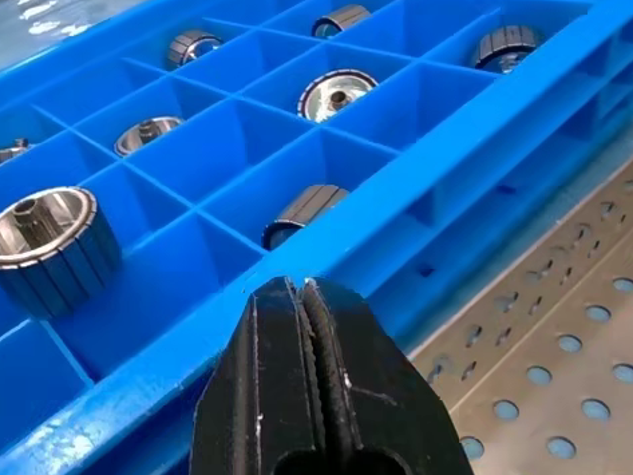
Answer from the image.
Give me the signed offset of the metal roller from the camera along each of the axes x forward, y left, z up, in meters.
(0.136, 0.049, 0.000)
